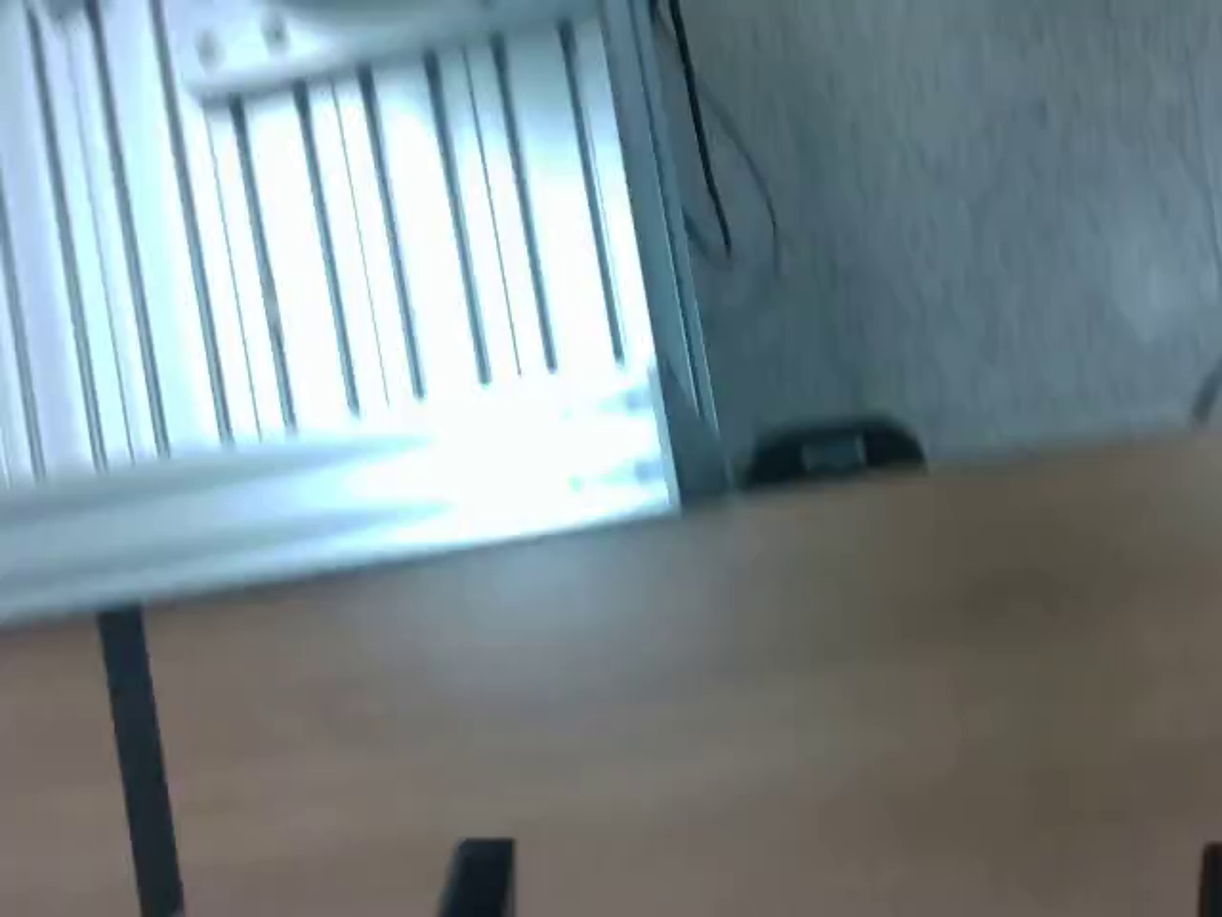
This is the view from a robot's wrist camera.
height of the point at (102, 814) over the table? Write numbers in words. zero centimetres
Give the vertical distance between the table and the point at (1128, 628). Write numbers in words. zero centimetres
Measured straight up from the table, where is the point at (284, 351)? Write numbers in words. seven centimetres
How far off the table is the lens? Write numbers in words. fifty-five centimetres
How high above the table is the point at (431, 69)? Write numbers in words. eight centimetres
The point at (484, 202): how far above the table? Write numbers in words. seven centimetres
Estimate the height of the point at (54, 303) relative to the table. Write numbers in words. six centimetres
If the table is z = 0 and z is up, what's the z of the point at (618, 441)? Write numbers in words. seven centimetres
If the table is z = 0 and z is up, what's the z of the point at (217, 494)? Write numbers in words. six centimetres
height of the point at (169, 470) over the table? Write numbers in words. seven centimetres
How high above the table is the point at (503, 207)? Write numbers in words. seven centimetres
